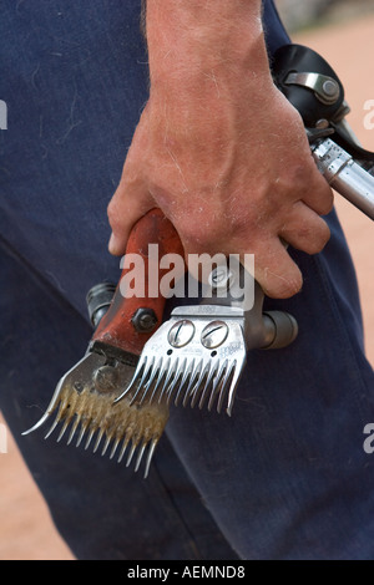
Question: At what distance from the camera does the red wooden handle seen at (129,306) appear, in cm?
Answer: 86.9 cm.

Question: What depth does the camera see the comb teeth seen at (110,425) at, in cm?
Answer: 86.4 cm.

